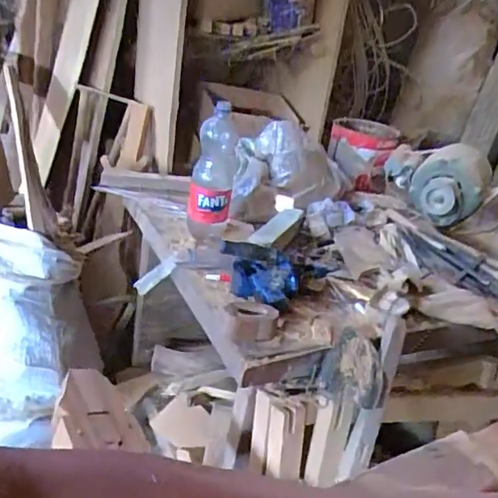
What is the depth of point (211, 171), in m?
1.02
